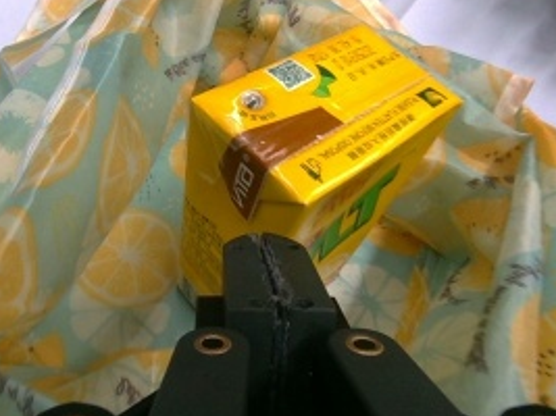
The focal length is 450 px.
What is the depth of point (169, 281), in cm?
20.1
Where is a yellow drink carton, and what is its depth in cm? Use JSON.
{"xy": [311, 150], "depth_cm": 12.3}
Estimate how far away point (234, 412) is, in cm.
5.7
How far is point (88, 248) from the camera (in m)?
0.142
